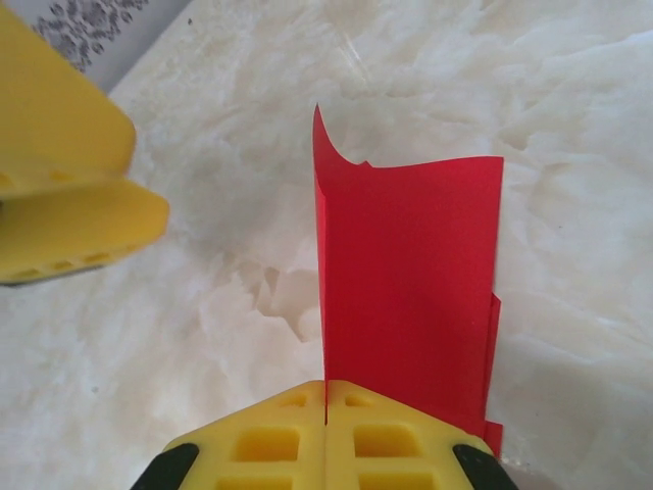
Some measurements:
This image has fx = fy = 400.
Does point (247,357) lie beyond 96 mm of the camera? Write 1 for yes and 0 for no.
1
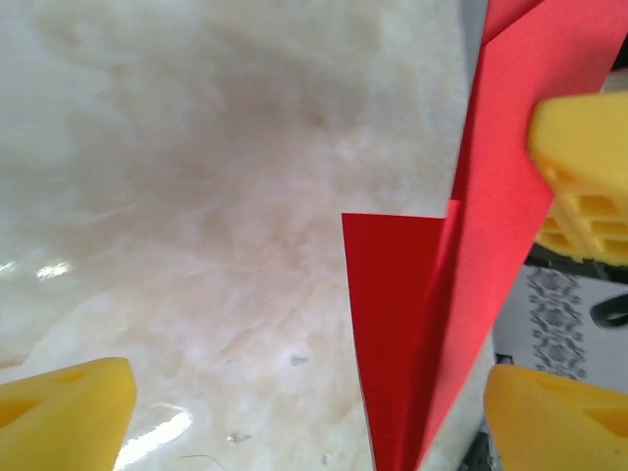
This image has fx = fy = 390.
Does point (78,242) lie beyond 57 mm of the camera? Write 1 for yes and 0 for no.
1
